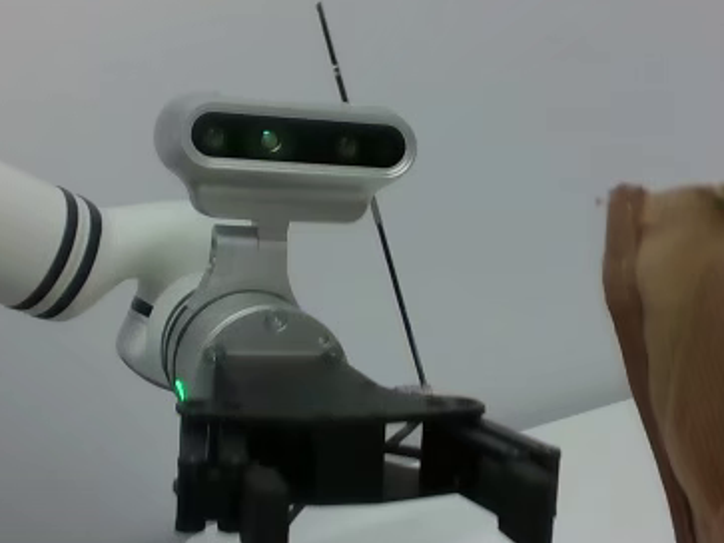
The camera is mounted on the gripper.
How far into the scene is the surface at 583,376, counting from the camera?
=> approximately 88.5 cm
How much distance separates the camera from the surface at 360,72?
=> approximately 84.7 cm
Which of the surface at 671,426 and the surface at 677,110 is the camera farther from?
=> the surface at 677,110
